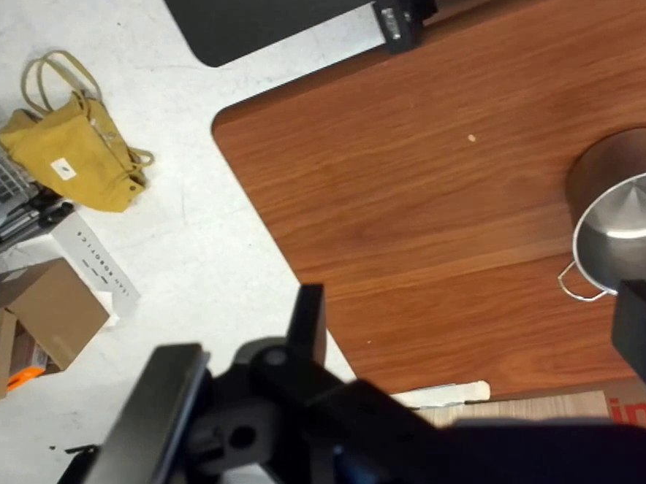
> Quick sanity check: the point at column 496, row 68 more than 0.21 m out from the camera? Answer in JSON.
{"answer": true}
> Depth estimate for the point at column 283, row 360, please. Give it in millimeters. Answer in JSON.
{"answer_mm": 114}
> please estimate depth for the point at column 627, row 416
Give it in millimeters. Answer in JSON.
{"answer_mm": 440}
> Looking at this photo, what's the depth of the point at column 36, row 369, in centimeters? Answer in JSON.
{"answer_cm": 156.5}
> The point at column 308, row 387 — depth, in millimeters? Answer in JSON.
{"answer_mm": 103}
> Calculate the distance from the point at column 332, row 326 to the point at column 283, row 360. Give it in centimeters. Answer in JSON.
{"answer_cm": 40.3}
